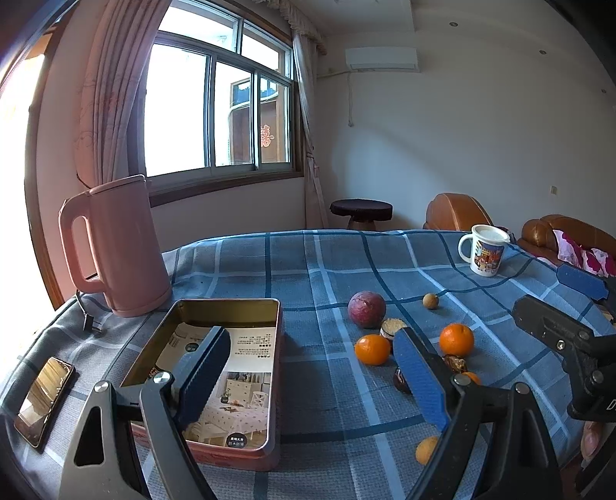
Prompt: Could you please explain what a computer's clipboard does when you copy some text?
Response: It temporarily holds the copied text so that you can paste it somewhere else.

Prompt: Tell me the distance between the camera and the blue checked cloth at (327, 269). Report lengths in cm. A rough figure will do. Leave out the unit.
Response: 45

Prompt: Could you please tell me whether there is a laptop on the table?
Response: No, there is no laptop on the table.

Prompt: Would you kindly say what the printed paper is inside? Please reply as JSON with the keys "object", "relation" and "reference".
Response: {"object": "printed paper", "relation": "in", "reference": "open rectangular tin"}

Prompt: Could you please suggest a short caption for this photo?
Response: Robot grippers over a living room table

